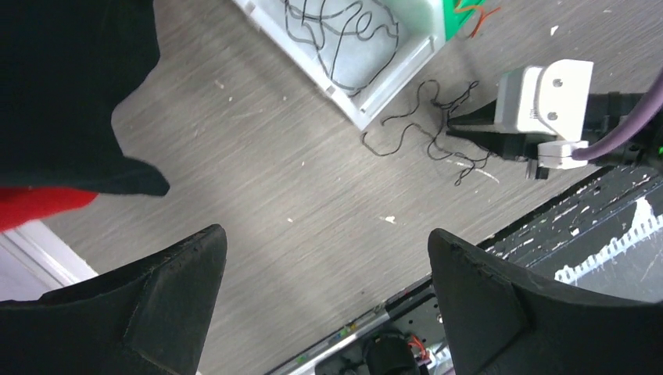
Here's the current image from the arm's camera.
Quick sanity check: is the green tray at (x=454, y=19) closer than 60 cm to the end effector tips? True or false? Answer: true
